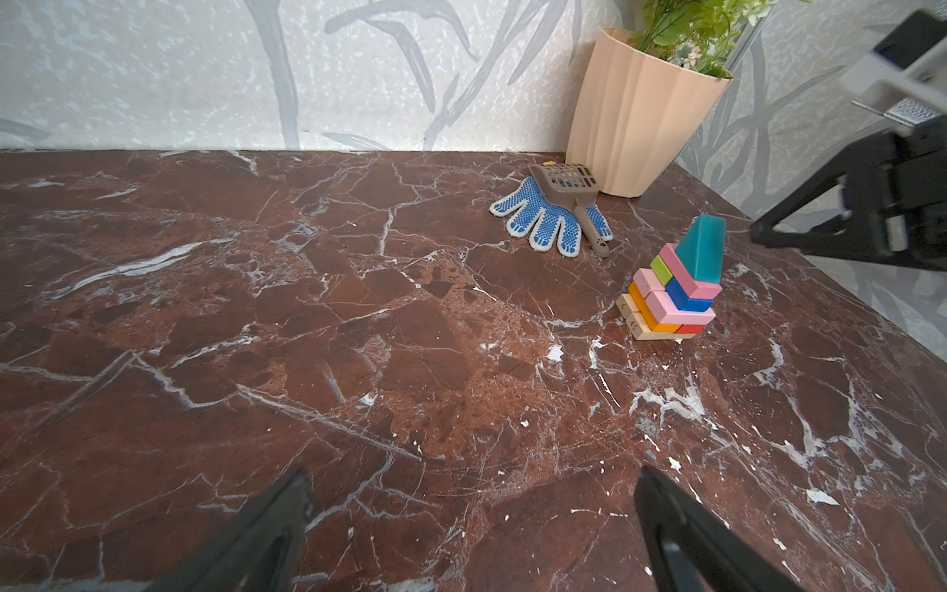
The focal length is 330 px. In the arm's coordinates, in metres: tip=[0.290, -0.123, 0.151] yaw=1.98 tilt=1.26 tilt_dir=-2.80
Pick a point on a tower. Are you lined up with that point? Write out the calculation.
Tower: at (671, 295)
Where the gripper would land, going straight down: (420, 573)
Offset right in the image ≈ 0.229 m
Offset up in the image ≈ 0.206 m
Image right, in the arm's axes = (cos(yaw), sin(yaw)) = (cos(1.98), sin(1.98)) = (-0.398, 0.917)
Image up, in the arm's axes = (-sin(yaw), cos(yaw)) = (-0.917, -0.398)
Move = offset right × image right + offset up × image up = 0.229 × (-0.398, 0.917) + 0.206 × (-0.917, -0.398) = (-0.280, 0.128) m
Target = tip + move = (0.290, -0.123) + (-0.280, 0.128) = (0.010, 0.005) m
Distance to move = √((-0.280)² + 0.128²) = 0.308 m
Lined up (within 0.02 m)? 0.308 ≥ 0.02, so no
